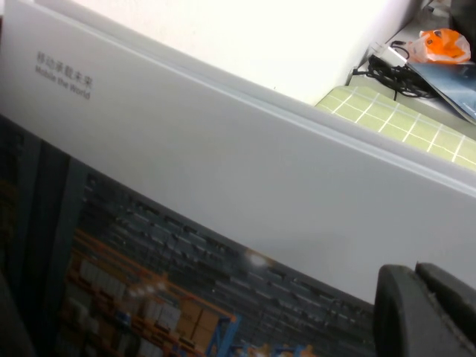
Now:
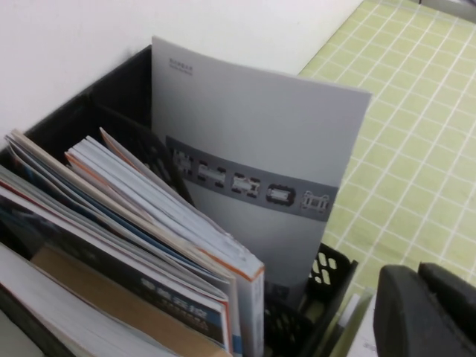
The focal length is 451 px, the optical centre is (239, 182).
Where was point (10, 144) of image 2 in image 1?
out of view
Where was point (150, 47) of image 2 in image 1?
[2, 19]
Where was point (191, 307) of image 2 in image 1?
out of view
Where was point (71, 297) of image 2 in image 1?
out of view
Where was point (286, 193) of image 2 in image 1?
out of view
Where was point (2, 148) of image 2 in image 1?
out of view
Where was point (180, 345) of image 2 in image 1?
out of view
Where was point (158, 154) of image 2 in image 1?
out of view
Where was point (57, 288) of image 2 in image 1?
out of view
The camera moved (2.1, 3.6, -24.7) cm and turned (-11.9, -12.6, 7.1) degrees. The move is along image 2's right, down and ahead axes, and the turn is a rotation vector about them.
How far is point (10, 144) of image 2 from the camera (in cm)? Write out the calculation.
In image 1: out of view, so can't triangulate
Depth ≈ 32.9 cm
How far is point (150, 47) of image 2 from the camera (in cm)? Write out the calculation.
In image 1: (2, 19)
Lens distortion: small
Corrected for the turn = (2, 19) rotated by (11.9, 12.6, -7.1) degrees = (79, -49)
Shift in y = -49 - 47 = -96 px
Pixels from centre = -49 - 182 = -231 px
Depth = (focal length · move down - pixels from centre · move ahead) / shift = (451 · 3.6 - (-231) · (-24.7)) / (-96) = (1623.6 - 5705.7) / (-96) = -4082.1 / (-96) = 42.5 cm
